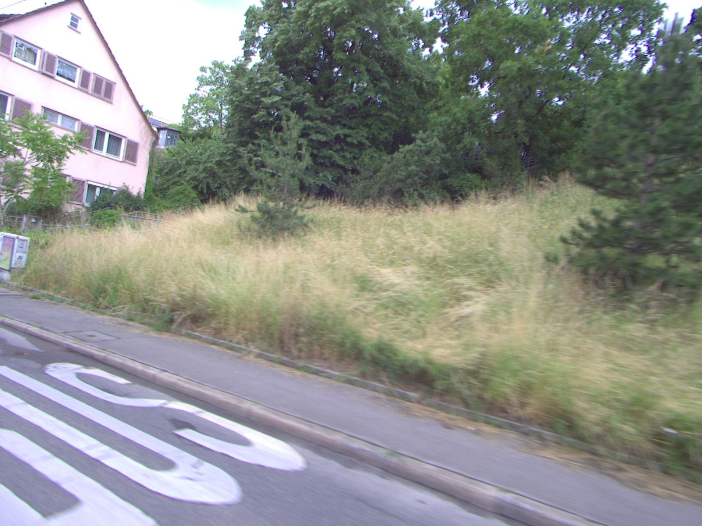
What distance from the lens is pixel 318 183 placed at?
77.7ft

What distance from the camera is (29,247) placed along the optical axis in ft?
38.7

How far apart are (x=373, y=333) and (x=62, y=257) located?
30.5ft

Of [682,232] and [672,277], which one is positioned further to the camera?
[672,277]

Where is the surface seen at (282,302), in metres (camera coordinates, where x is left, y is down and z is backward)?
(1.15, 0.64, -7.18)

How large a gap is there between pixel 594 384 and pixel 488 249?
524cm

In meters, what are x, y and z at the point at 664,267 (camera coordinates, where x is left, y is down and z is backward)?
(-5.79, 0.09, -8.30)

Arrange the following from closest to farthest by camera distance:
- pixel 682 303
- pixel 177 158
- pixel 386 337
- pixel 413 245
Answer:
pixel 386 337 < pixel 682 303 < pixel 413 245 < pixel 177 158

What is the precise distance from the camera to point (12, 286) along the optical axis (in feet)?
36.4

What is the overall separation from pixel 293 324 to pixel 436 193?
16.9 metres

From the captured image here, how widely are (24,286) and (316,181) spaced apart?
15295 mm

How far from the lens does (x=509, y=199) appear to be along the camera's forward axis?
18453 mm

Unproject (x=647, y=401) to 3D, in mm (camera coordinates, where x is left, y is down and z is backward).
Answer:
(-3035, 1372, -4563)

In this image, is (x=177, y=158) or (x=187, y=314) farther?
(x=177, y=158)

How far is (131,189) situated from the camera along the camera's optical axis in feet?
84.2

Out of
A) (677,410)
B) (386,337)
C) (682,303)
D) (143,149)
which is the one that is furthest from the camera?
(143,149)

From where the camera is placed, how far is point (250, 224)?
1663cm

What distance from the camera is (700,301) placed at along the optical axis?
23.3 ft

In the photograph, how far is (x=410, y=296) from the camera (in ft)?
27.6

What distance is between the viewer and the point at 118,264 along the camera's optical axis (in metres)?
9.77

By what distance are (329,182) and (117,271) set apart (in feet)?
53.6

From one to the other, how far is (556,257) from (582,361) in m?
4.32

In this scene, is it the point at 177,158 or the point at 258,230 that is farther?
the point at 177,158
